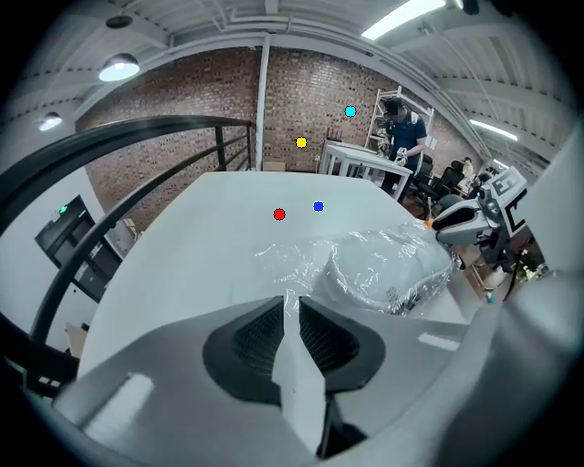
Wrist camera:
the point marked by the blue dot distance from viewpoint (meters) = 0.29
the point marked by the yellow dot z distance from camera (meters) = 2.36
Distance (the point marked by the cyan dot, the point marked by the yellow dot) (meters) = 1.15
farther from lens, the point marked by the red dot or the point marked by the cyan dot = point marked by the cyan dot
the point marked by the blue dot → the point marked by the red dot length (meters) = 0.09
